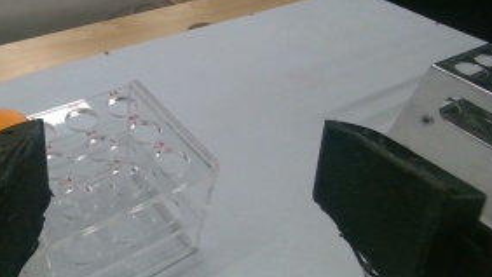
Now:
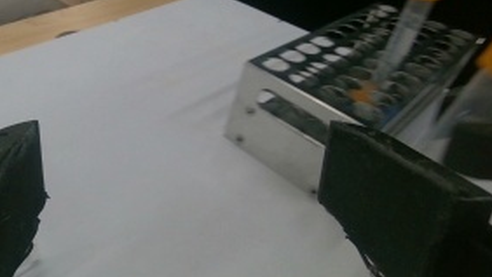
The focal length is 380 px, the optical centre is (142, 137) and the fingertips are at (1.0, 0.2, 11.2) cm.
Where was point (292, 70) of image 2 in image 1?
out of view
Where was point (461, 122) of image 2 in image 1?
out of view
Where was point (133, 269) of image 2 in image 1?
[296, 271]
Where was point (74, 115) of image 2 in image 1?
[218, 108]
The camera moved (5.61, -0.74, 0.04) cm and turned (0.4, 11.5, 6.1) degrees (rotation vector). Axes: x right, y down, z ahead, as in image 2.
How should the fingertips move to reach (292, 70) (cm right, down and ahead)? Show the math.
Same point in image 1: out of view, so can't triangulate
Estimated depth: about 27.7 cm
Right of the camera = (x - centre x) * depth / focal length = (292 - 142) * 27.7 / 380 = 10.9 cm
Down from the camera = (y - centre y) * depth / focal length = (70 - 137) * 27.7 / 380 = -4.9 cm
Offset = (right, down, depth) - fingertips = (10.9, -4.9, 27.7) - (1.0, 0.2, 11.2) = (9.9, -5.1, 16.5) cm
Between the fingers? no
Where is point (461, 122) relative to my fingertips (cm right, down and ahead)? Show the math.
Same point in image 1: out of view, so can't triangulate
Estimated depth: about 14.0 cm
Right of the camera: about 11.9 cm
Down from the camera: about -0.6 cm
Offset = (right, down, depth) - fingertips = (11.9, -0.6, 14.0) - (1.0, 0.2, 11.2) = (10.9, -0.8, 2.8) cm
Between the fingers? no
